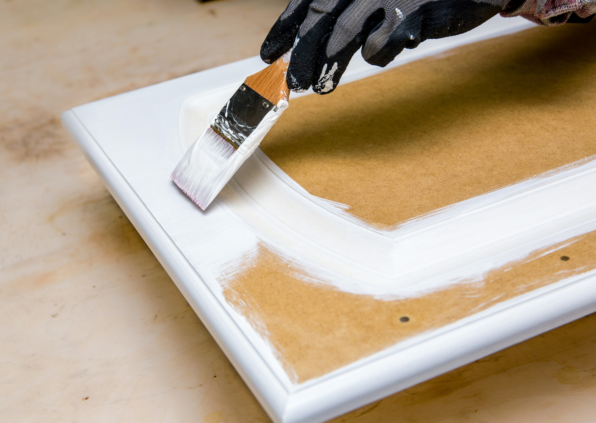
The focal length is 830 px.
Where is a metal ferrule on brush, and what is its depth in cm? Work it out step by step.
Location: (241, 115)
Opposite edges: (221, 136), (260, 95)
Apparent size = √((260 − 221)² + (136 − 95)²) = 57 px
True size ≈ 4.0 cm
Distance from the camera = focal length × true size ÷ apparent size = 830 × 4.0 ÷ 57 = 58.2 cm
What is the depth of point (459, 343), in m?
0.49
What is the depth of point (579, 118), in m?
0.65
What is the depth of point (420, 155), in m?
0.63
